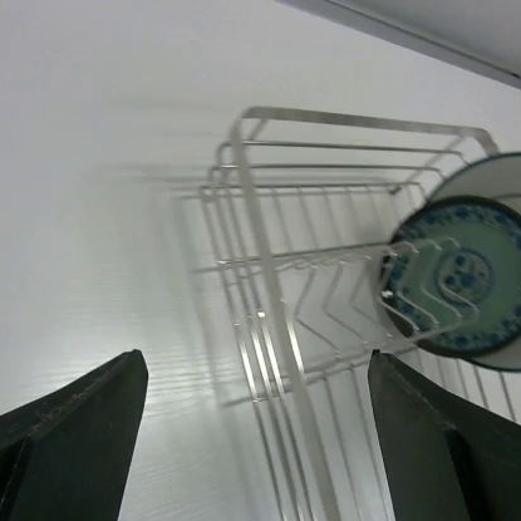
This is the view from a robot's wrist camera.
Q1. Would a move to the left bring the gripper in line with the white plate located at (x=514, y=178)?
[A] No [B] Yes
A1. [A]

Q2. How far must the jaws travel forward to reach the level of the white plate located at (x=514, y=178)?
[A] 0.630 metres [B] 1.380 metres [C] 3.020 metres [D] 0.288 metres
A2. [D]

